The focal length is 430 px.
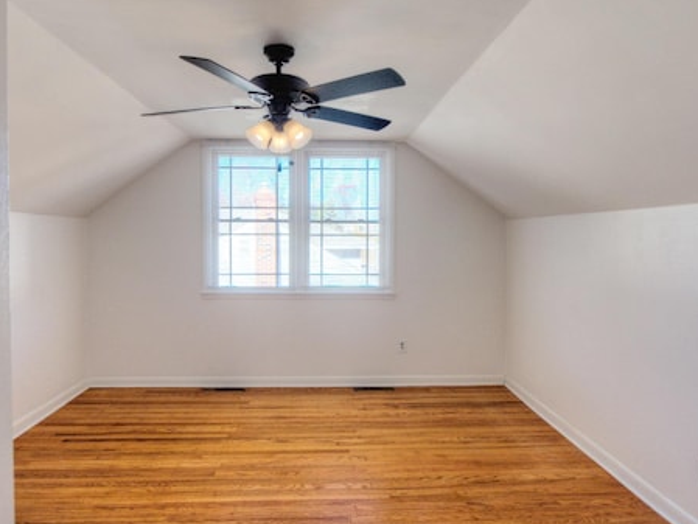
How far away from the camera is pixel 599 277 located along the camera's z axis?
2.87 m

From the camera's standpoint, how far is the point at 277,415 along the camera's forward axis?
3.60 m

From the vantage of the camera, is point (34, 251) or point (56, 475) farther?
point (34, 251)

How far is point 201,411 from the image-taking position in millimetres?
3695

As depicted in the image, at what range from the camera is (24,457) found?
293cm

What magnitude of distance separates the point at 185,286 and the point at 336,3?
3.20 meters

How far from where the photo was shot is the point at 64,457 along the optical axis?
2.94 m

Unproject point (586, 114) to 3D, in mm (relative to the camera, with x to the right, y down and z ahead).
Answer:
(1118, -696, 1968)

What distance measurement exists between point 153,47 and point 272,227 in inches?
93.0

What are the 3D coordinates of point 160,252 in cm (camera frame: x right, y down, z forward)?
(-181, -10, 418)

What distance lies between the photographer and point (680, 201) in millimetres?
2138

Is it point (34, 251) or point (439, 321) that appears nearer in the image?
point (34, 251)

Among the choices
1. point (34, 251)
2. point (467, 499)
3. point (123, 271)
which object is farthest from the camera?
point (123, 271)

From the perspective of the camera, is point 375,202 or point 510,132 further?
point 375,202

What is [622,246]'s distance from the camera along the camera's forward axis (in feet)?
8.64

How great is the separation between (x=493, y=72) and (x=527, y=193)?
4.55ft

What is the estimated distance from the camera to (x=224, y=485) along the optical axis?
261 centimetres

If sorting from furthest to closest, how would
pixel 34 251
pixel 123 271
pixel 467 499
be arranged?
pixel 123 271 > pixel 34 251 > pixel 467 499

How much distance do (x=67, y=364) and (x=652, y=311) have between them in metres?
4.52

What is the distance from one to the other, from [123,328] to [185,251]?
3.09 feet

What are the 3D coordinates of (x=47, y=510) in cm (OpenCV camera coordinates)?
(-160, 132, 239)

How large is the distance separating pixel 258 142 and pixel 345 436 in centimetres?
222

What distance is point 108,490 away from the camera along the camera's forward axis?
257cm
